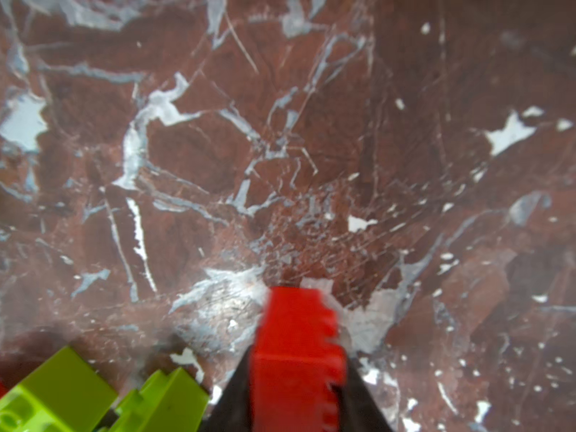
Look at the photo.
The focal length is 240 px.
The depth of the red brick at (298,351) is 6.2cm.
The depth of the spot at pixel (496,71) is 6.7cm.
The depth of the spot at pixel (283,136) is 7.8cm.
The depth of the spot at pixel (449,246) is 8.1cm.
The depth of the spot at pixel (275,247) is 8.7cm.
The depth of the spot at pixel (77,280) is 10.0cm.
